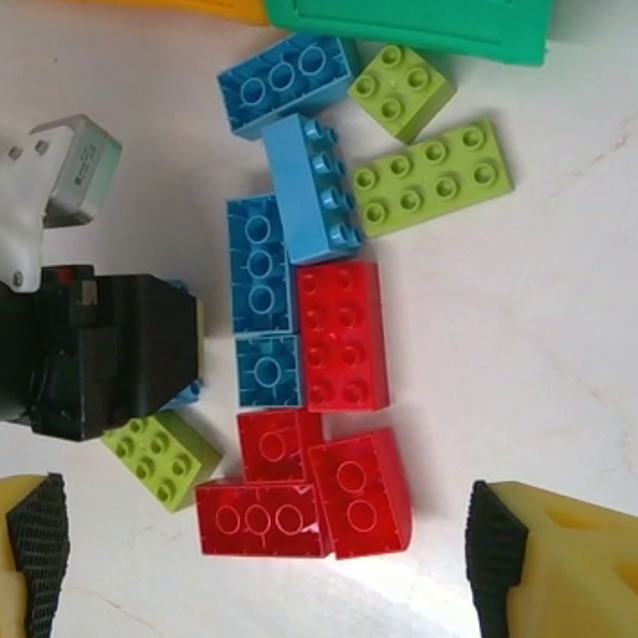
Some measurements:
Would nudging the lime green brick at [451, 172] a little to the right in the camera's view make the gap between the lime green brick at [451, 172] and the gripper larger or smaller? Answer: Larger
Suppose the light blue rectangular plastic brick at [258, 258] is rotated so it points at the lime green brick at [451, 172]. Does it then point right or left in the camera's view? Answer: Right
